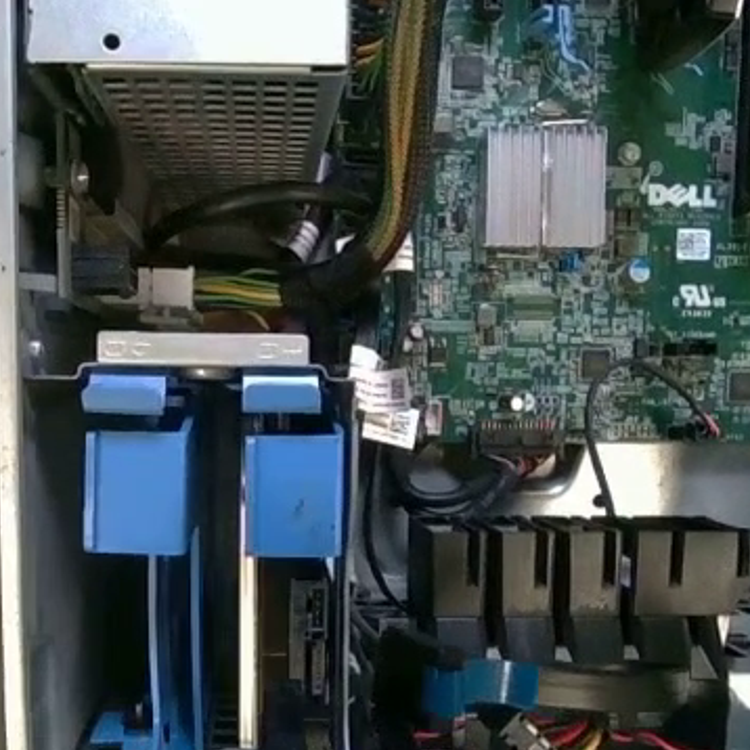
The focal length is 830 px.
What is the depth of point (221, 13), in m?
0.158
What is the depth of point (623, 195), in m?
0.308
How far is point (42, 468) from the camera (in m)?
0.174
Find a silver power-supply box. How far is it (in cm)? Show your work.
Position in the image: (208, 45)
Opposite edges: (84, 73), (346, 73)
Size in the image = 346 - 84 = 262 px
Actual size ≈ 5.2 cm
Depth = focal length * actual size / size in the image = 830 * 5.2 / 262 = 16.5 cm
